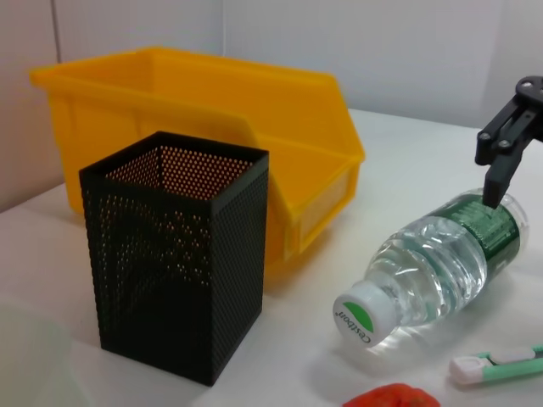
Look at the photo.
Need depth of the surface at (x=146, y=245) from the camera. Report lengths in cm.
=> Depth: 24.8 cm.
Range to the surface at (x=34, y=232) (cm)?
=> About 40.4 cm.
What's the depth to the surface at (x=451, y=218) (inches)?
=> Somewhere near 12.9 in.
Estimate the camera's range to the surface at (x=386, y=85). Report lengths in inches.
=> It's roughly 30.8 in from the lens.
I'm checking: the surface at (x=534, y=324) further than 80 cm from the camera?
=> no
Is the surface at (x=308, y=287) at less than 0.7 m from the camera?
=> yes
